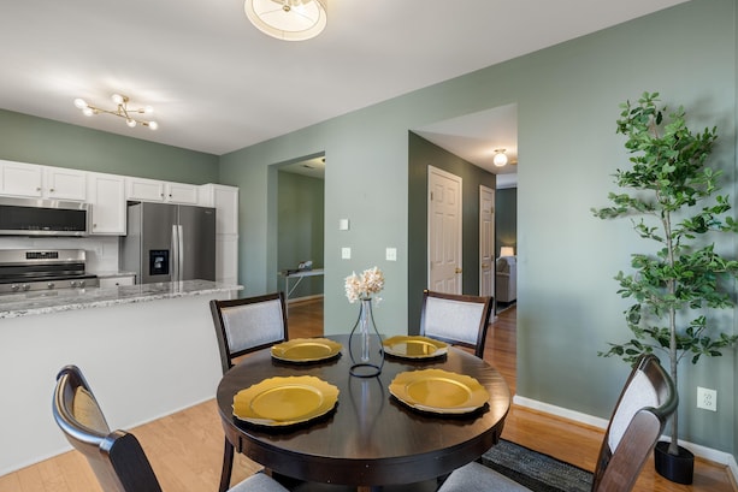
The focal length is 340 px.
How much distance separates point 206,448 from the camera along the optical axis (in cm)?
199

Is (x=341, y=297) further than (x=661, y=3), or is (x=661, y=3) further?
(x=341, y=297)

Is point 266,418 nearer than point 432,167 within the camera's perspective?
Yes

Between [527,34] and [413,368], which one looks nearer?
[413,368]

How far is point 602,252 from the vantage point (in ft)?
7.53

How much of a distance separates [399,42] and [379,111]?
3.39 ft

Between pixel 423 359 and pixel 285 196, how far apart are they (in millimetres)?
5766

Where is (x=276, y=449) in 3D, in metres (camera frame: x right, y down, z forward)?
(-0.24, 0.52, 0.86)

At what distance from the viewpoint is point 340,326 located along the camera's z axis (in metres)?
3.81

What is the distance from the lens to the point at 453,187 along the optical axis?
4.23 m

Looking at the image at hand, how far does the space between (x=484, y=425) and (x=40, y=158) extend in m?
5.19

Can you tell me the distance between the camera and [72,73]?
2.87 metres

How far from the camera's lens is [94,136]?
13.9ft

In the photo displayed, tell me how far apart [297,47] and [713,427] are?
3.54m

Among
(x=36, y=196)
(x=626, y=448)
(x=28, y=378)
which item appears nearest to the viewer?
(x=626, y=448)

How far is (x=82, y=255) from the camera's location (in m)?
4.06

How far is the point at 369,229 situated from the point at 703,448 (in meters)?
2.83

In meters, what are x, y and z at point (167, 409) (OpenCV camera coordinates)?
(-1.41, 1.15, 2.38)

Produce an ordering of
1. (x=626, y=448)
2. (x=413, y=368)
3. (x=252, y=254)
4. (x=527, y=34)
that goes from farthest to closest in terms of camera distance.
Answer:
(x=252, y=254)
(x=527, y=34)
(x=413, y=368)
(x=626, y=448)

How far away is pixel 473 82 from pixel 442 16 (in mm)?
820

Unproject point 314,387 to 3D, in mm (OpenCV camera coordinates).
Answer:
(-181, 475, 1140)

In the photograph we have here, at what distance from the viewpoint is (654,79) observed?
2.14 metres

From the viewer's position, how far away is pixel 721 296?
1.71 metres
